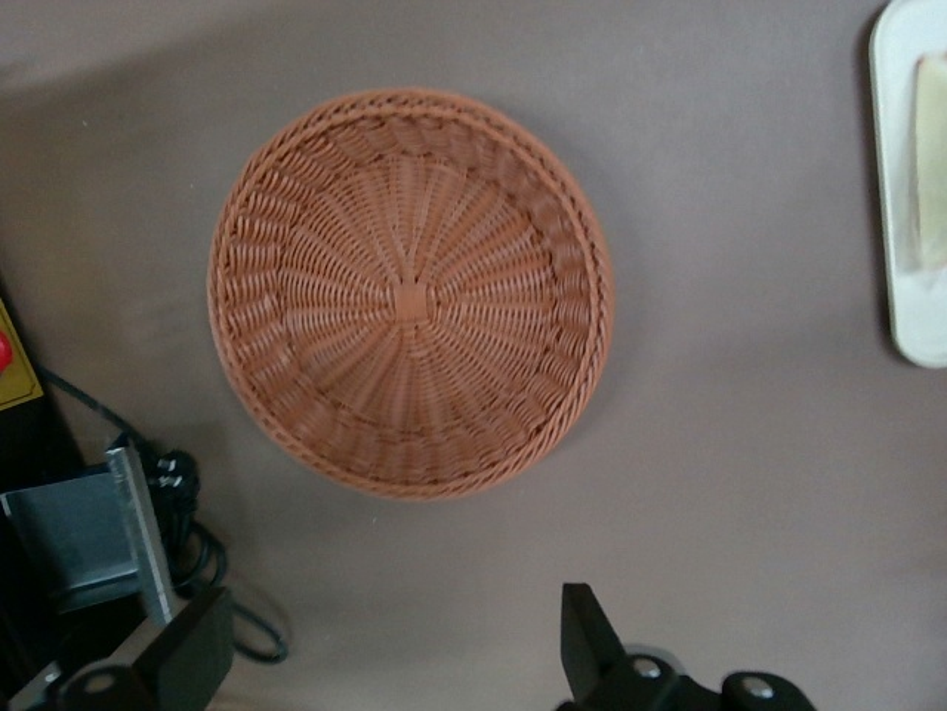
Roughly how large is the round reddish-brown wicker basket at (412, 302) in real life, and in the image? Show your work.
True size ≈ 29.3 cm
Edge pixels: (227, 200), (595, 384)
Size in pixels = √((595 - 227)² + (384 - 200)²) = 411 px
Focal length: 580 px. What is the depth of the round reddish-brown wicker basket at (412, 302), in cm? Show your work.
Distance = focal length × true size / size in pixels = 580 × 29.3 / 411 = 41.3 cm
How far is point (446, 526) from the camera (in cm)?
50.6
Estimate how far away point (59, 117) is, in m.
0.452
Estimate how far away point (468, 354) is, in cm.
46.0
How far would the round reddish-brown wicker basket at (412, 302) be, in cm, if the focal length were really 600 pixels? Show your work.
Distance = focal length × true size / size in pixels = 600 × 29.3 / 411 = 42.8 cm
